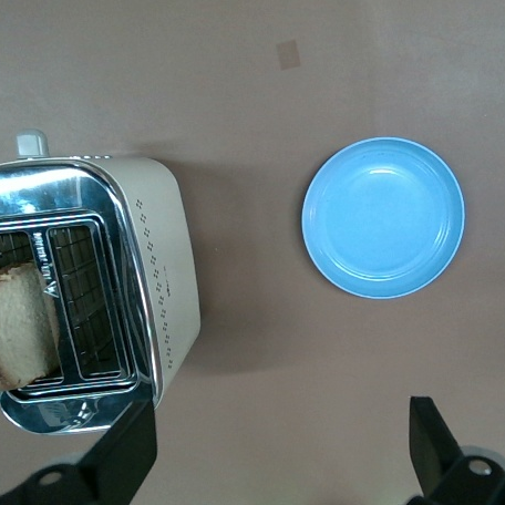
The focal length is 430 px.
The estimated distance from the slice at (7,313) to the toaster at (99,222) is ten centimetres.
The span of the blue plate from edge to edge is twenty centimetres.
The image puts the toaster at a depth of thirty-five centimetres.
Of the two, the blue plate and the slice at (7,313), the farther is the blue plate.
